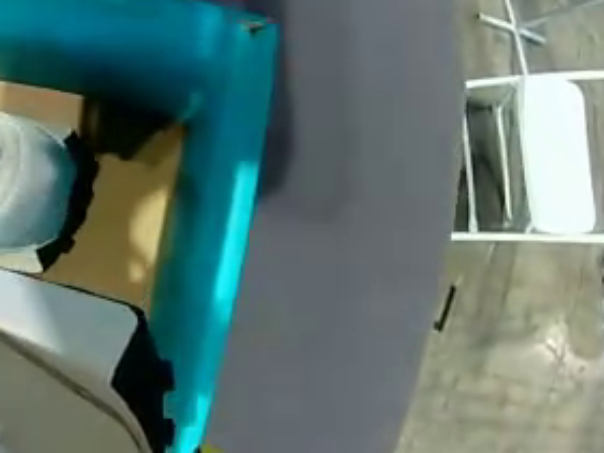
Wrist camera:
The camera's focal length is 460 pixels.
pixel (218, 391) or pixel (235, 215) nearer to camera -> Pixel (235, 215).
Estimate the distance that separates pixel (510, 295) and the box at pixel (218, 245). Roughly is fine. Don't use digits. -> One thousand six hundred thirty-eight millimetres.
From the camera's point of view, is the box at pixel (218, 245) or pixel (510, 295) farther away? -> Pixel (510, 295).
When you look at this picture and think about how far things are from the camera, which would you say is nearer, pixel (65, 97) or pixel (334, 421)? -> Pixel (65, 97).
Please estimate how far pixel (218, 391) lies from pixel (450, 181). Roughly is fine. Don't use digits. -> Two hundred sixty-three millimetres.
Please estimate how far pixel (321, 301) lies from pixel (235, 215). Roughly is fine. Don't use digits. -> One hundred ninety millimetres.
